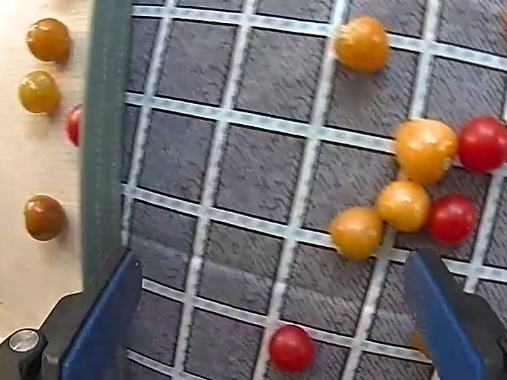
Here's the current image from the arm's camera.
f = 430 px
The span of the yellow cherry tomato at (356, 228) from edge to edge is 2.1 centimeters.
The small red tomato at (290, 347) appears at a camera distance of 16.2 centimeters.
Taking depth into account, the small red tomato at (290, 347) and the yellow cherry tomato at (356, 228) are 5.8 centimeters apart.
